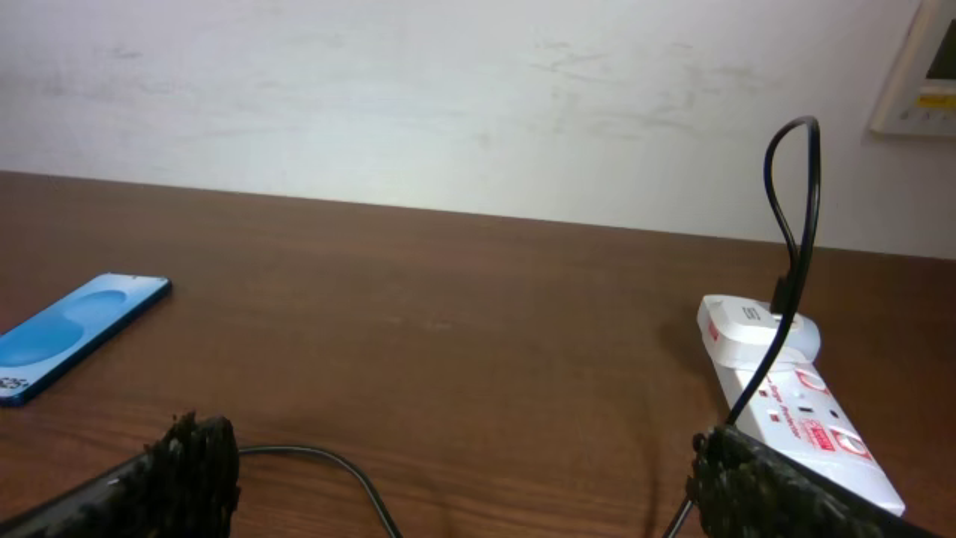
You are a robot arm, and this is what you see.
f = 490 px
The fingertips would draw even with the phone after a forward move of 9.6 inches.
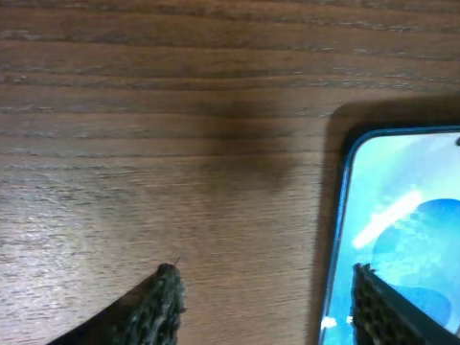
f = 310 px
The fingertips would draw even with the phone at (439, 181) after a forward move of 1.0 inches.
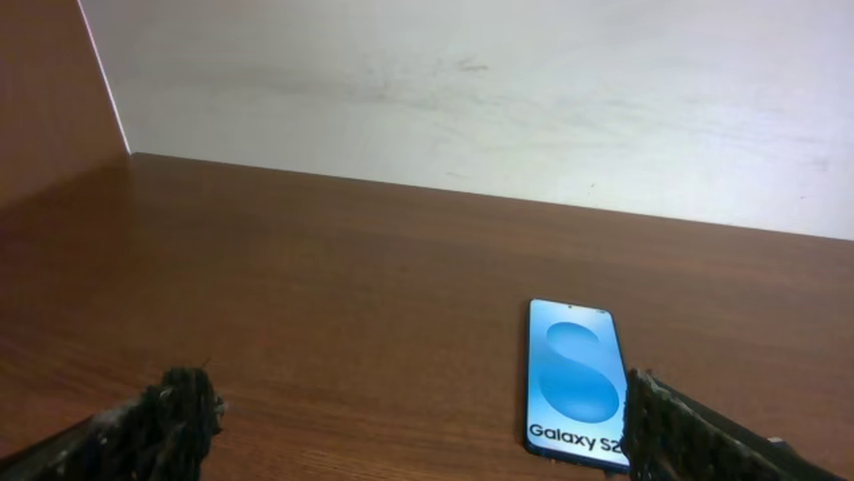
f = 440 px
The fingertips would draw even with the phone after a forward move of 7.3 inches.
